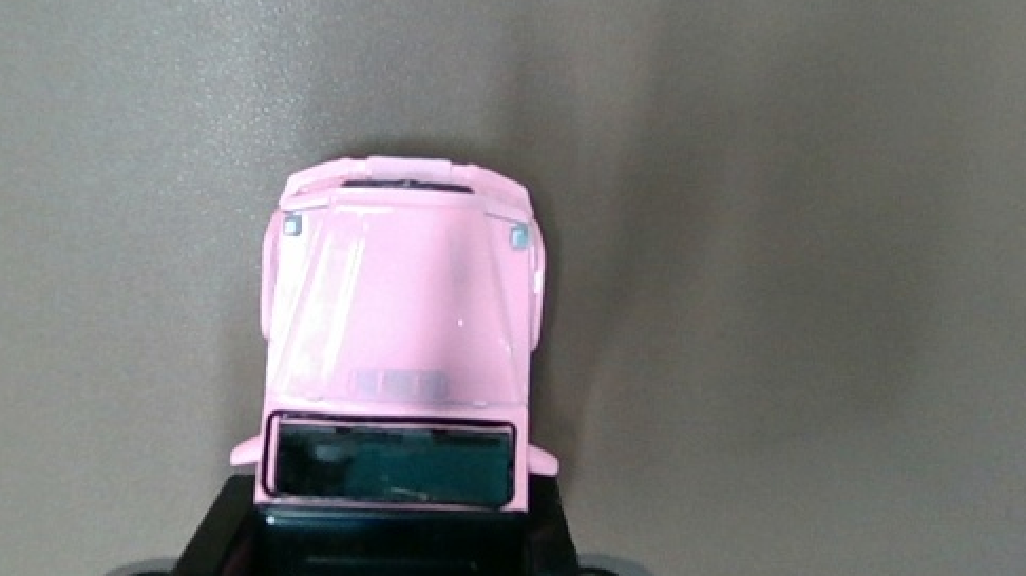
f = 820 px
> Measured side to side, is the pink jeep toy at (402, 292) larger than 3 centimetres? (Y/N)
Y
